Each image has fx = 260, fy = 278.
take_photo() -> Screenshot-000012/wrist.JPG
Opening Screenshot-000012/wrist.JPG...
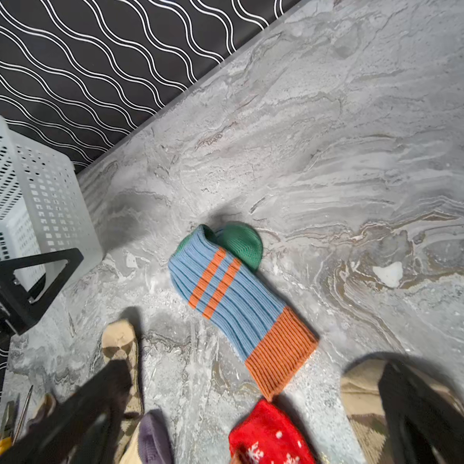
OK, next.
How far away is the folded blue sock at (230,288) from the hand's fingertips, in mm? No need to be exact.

172mm.

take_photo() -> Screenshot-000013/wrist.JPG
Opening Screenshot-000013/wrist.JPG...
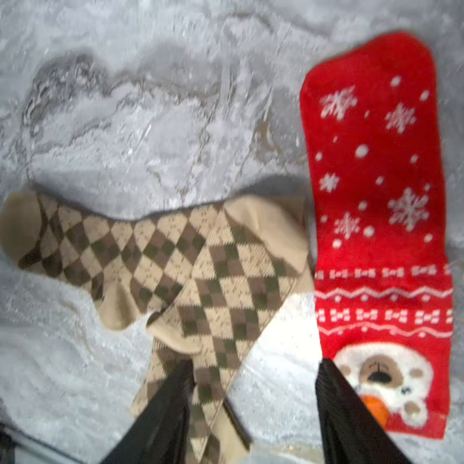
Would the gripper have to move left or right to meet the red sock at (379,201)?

Right.

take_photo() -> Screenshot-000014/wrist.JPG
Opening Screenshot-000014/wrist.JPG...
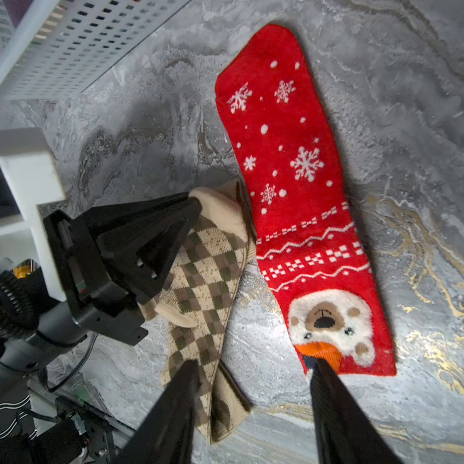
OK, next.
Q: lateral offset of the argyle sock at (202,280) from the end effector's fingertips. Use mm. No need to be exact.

Left 57mm.

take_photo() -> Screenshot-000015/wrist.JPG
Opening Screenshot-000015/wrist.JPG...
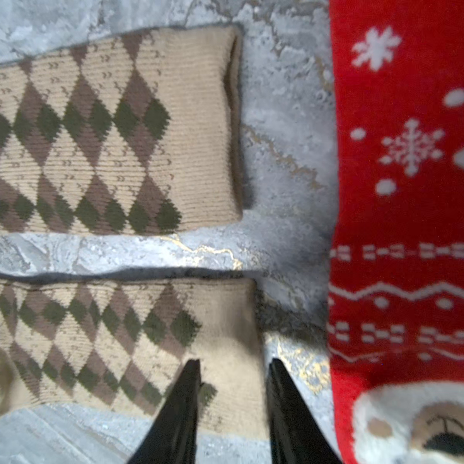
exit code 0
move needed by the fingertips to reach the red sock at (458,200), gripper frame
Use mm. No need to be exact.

Right 67mm, up 59mm, forward 13mm.

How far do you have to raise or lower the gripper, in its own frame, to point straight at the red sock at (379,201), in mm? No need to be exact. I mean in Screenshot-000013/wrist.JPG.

Up 26mm.

